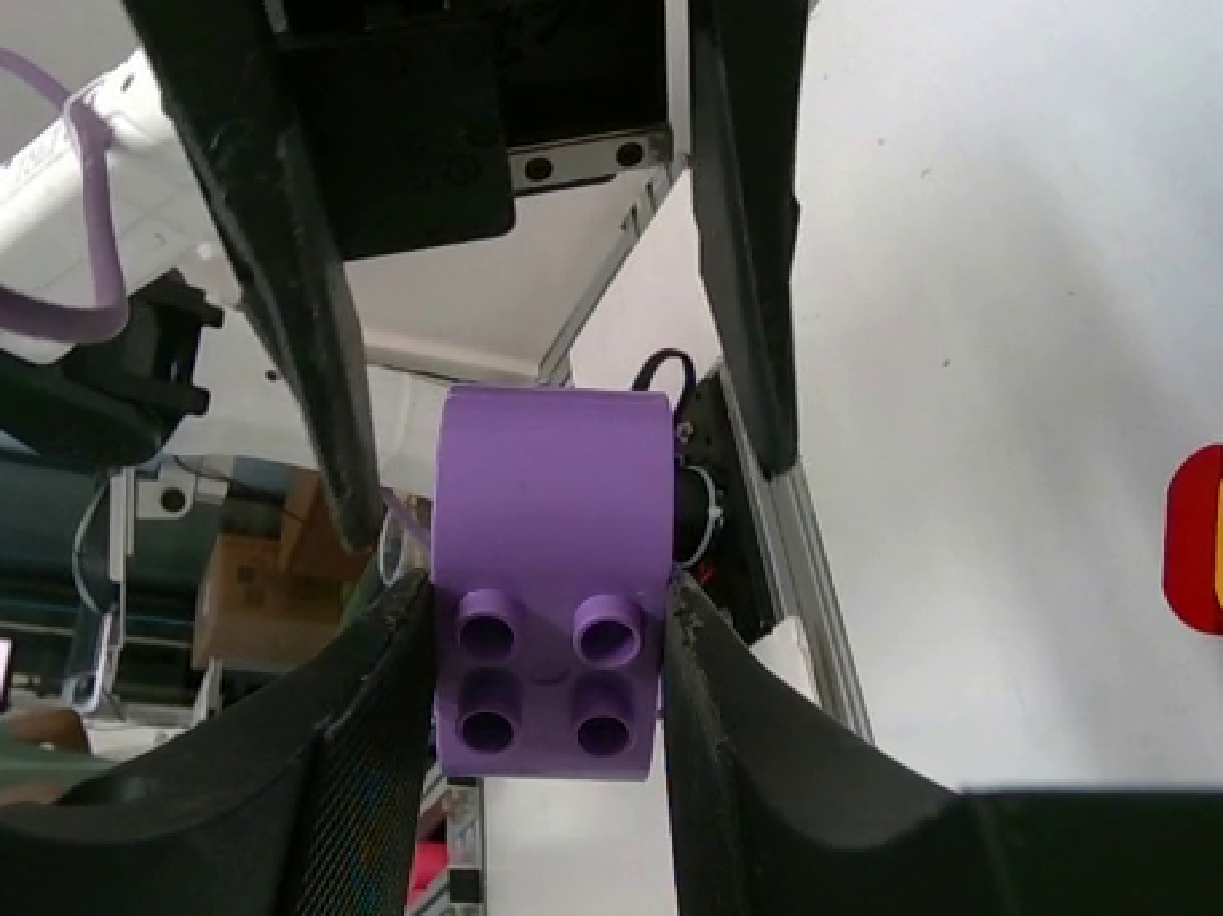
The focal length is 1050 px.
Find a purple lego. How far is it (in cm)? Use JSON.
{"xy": [552, 542], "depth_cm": 13.6}
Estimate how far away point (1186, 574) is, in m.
0.35
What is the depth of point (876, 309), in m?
0.58
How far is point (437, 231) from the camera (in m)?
0.22
